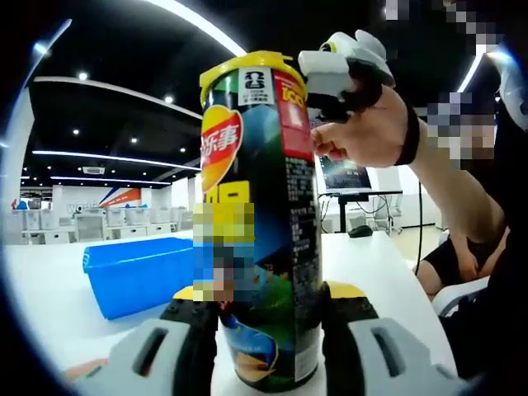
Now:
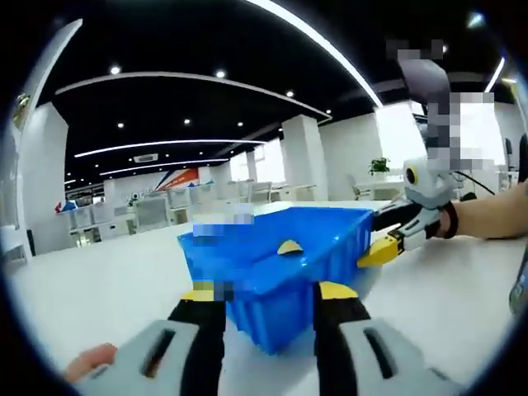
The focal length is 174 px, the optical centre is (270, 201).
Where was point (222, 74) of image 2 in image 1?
[170, 99]
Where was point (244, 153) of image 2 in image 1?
[186, 179]
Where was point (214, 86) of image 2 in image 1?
[162, 109]
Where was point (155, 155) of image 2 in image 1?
[102, 169]
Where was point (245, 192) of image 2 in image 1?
[176, 219]
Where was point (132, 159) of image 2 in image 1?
[81, 169]
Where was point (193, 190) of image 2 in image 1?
[128, 212]
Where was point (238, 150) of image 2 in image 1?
[180, 175]
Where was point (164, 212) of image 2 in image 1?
[101, 229]
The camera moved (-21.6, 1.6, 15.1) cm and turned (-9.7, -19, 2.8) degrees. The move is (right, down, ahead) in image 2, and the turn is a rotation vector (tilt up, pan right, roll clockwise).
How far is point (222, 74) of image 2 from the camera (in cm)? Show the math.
Match in image 1: (170, 99)
Lens distortion: too large to triangulate
Depth by eye ≈ 202.5 cm
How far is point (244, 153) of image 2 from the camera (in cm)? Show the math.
Match in image 1: (186, 179)
Lens distortion: too large to triangulate
Depth by eye ≈ 606.5 cm
